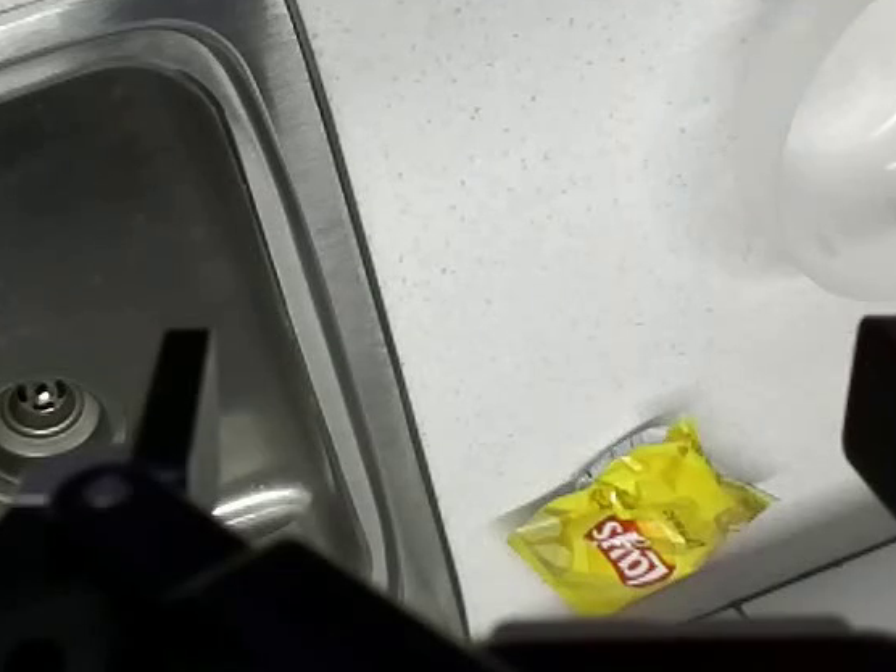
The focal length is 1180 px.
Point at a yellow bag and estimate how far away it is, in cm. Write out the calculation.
Position in the image: (638, 514)
Edges: (551, 589), (713, 465)
Size in the image = sqrt((713 - 551)^2 + (589 - 465)^2) = 204 px
Physical size ≈ 13.1 cm
Distance from the camera = focal length * physical size / size in the image = 1180 * 13.1 / 204 = 75.8 cm
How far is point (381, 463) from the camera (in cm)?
70.8
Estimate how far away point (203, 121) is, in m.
0.601
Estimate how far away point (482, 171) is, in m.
0.628
